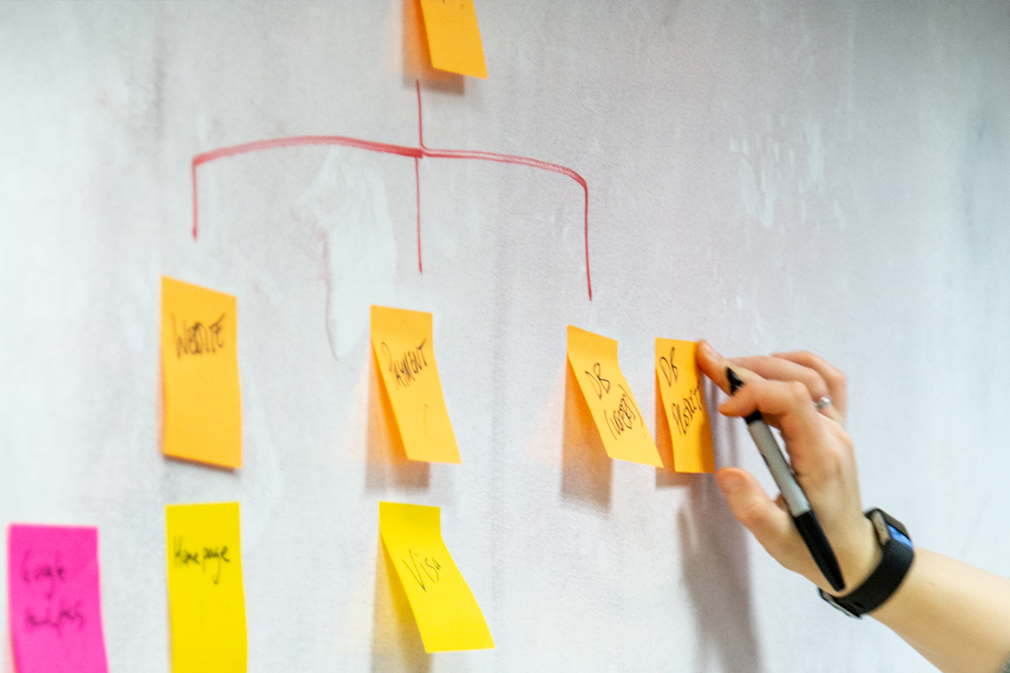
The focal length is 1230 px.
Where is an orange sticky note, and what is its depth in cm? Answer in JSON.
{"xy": [200, 374], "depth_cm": 51.4}
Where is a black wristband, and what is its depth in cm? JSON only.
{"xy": [884, 569], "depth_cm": 67.0}
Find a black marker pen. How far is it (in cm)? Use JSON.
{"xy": [791, 492], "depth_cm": 64.7}
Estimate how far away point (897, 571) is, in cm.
67.2
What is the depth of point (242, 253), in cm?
52.8
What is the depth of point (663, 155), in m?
0.68
